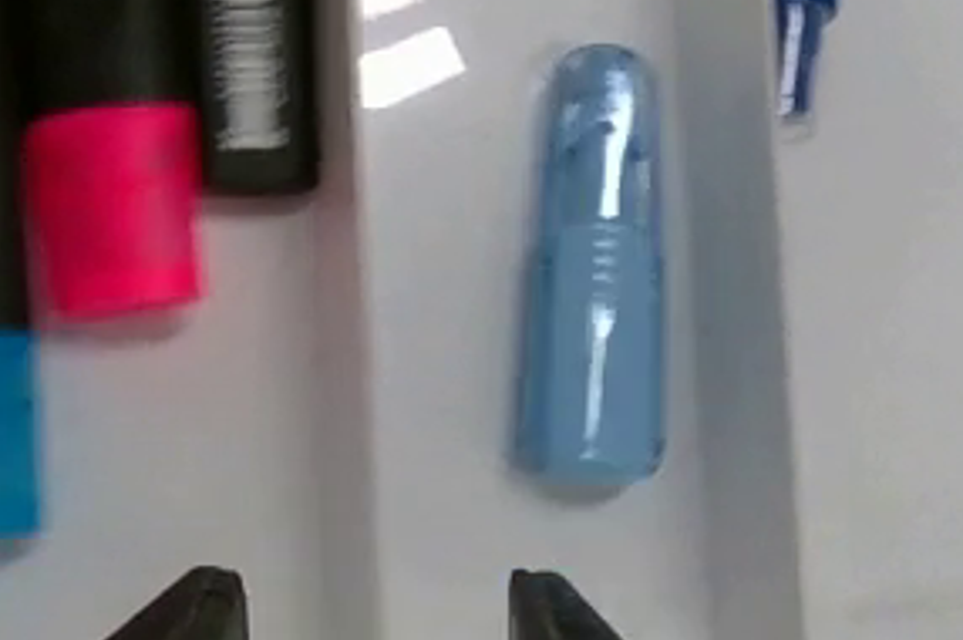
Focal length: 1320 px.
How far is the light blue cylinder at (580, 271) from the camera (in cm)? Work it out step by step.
Real size: about 2.7 cm
Edge pixels: (523, 271), (665, 271)
Apparent size = 665 - 523 = 142 px
Distance = focal length * real size / apparent size = 1320 * 2.7 / 142 = 25.1 cm
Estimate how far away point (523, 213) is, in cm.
25.5
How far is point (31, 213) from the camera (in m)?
0.217
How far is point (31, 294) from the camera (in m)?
0.222
